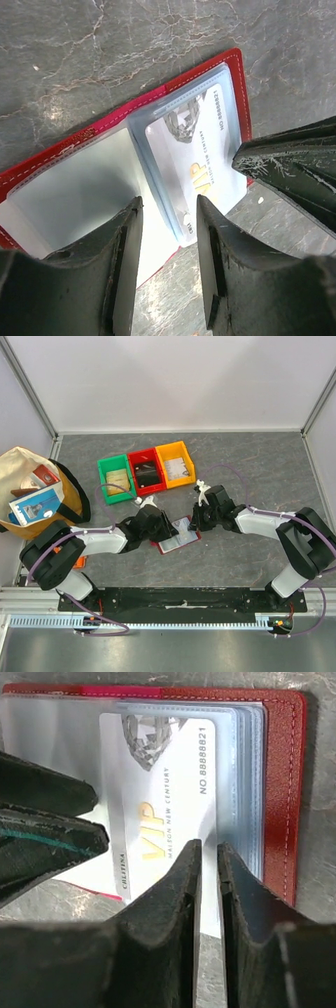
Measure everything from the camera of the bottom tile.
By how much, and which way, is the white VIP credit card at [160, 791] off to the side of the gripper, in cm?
left by 1.9

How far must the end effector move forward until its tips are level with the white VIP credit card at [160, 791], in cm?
2.3

